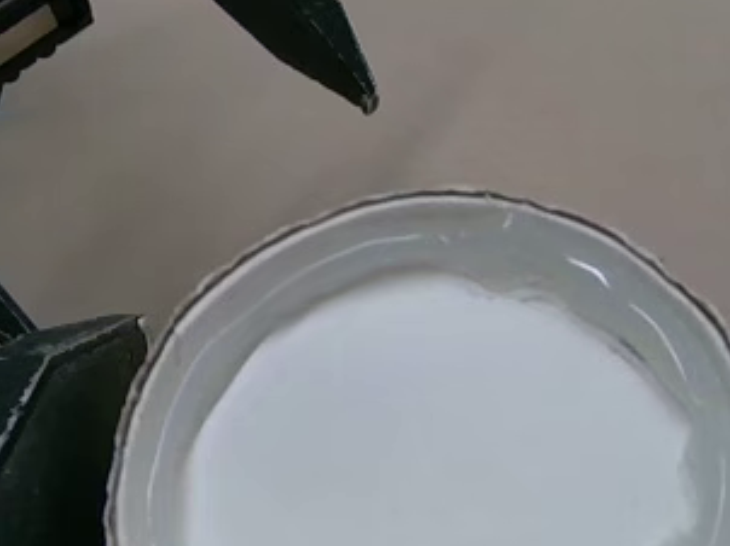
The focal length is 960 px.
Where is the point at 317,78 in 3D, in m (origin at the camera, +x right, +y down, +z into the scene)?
(-0.009, -0.036, 0.181)

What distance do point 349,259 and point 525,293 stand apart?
0.017 meters

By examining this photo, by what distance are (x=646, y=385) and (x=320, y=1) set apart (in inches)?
4.49

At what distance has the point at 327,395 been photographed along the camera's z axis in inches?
3.52

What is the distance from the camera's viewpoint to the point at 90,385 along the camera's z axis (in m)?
0.086

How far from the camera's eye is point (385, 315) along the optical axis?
0.092m

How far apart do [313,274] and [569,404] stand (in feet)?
0.089

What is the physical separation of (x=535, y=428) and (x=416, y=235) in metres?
0.021

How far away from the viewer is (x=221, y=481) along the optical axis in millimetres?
85

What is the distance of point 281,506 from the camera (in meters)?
0.084

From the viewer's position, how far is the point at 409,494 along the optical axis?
84mm

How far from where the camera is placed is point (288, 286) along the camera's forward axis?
0.093 m

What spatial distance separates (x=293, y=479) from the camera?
85 mm

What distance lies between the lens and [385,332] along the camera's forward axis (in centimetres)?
9.2

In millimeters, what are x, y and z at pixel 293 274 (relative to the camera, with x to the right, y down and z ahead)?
(-7, 0, 93)

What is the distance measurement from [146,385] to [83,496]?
1.1cm

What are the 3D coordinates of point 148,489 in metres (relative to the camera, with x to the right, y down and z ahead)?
(-0.019, 0.019, 0.082)
